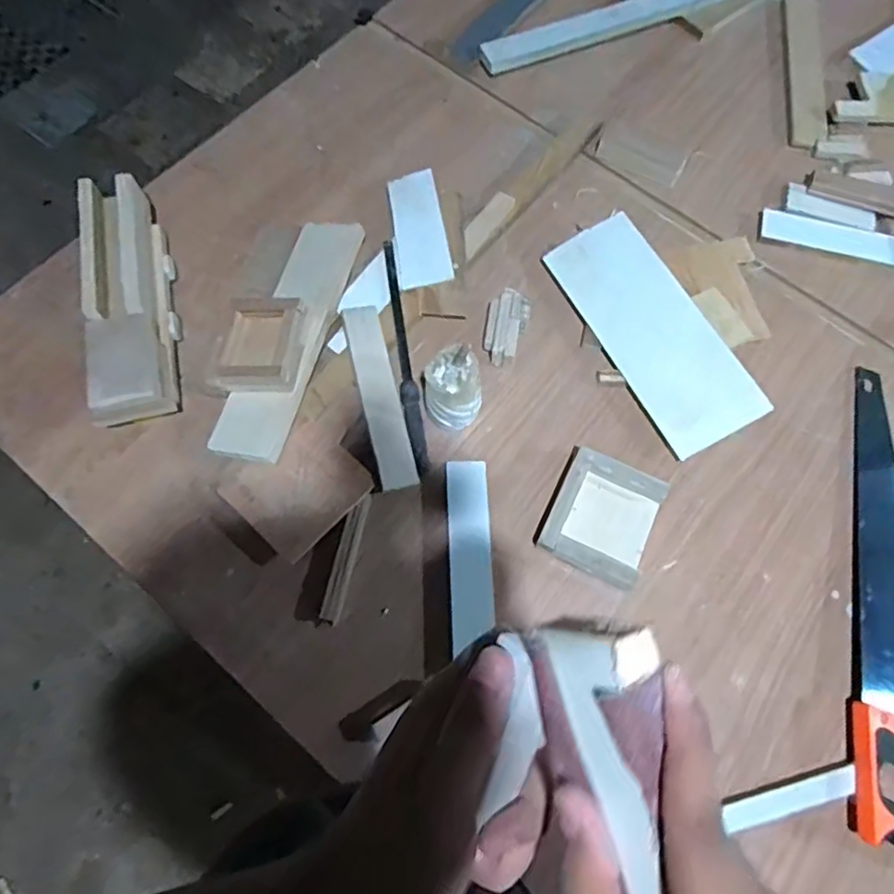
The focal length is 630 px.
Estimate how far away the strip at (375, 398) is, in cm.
71.9
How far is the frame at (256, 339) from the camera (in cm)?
70.2
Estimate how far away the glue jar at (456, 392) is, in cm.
68.8
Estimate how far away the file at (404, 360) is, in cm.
76.3
